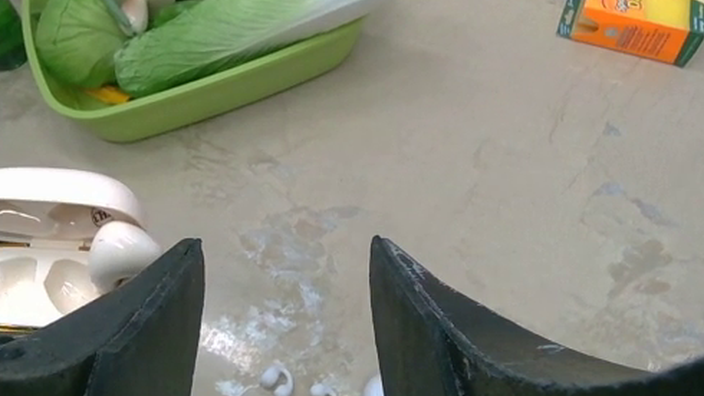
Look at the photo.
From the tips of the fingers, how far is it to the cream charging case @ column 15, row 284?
Around 7.0 centimetres.
